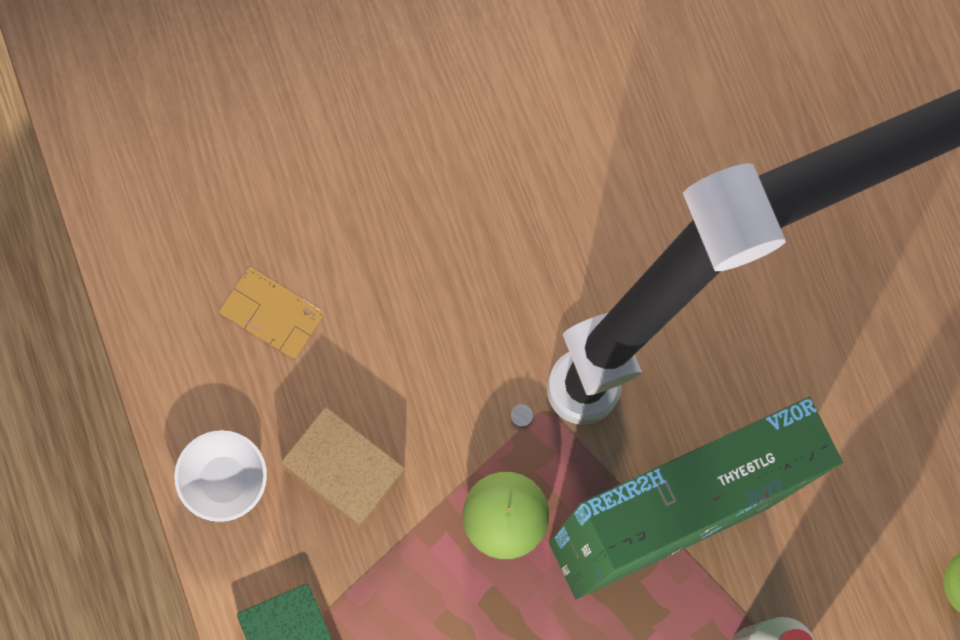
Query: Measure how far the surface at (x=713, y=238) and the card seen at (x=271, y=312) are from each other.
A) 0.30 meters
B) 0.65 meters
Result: B
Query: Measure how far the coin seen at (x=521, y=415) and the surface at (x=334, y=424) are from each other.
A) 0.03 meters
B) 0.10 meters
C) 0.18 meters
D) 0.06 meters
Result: C
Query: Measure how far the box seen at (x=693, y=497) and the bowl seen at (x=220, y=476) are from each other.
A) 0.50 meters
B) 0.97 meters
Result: A
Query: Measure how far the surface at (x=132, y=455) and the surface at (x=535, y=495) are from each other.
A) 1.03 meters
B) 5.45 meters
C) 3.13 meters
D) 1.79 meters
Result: A
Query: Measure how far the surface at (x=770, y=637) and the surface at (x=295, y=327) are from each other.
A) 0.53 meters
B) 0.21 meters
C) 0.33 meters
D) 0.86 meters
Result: A
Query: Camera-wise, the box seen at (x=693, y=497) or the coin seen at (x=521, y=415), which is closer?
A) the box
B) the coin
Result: A
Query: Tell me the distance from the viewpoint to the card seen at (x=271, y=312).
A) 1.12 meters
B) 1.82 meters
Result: B
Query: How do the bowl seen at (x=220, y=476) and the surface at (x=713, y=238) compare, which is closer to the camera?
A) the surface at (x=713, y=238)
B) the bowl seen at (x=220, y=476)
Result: A
